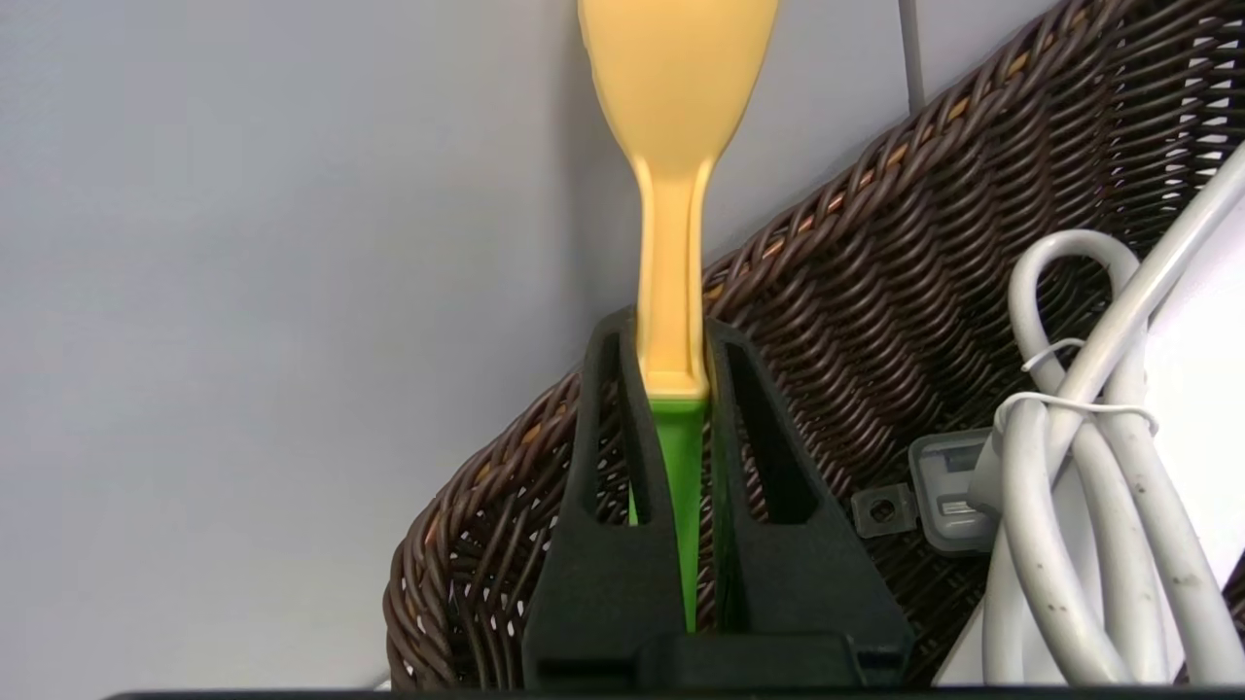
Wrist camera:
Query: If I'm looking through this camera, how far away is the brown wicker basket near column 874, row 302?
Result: About 18.1 cm.
